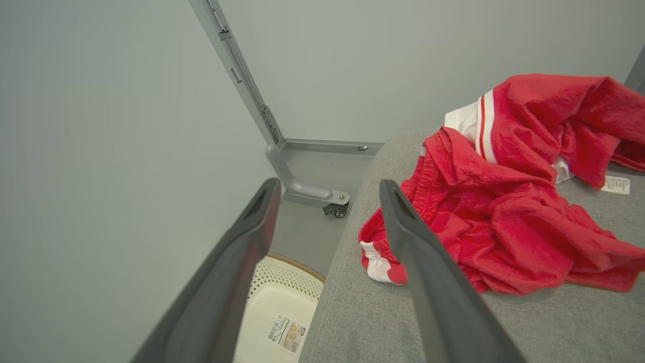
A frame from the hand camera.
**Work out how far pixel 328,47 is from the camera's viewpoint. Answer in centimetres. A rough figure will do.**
65 cm

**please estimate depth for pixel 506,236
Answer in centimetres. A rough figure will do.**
19 cm

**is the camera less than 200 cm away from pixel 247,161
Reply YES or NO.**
YES

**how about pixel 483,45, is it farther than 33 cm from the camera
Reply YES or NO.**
YES

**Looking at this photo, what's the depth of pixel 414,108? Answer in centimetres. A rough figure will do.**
69 cm

